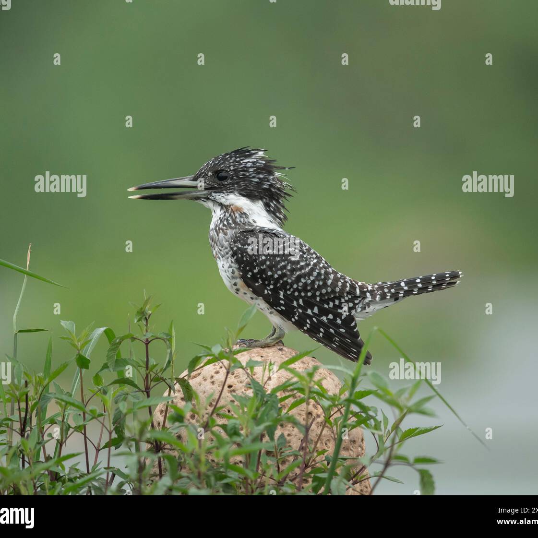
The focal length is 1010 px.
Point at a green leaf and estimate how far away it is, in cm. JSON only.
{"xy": [434, 388], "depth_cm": 91.5}
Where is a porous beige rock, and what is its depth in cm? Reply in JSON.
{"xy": [269, 381], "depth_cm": 125.0}
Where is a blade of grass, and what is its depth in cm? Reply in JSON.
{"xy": [345, 416], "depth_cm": 93.4}
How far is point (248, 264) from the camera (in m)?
1.50
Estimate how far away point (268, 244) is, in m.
1.52
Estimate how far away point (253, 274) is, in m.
1.51
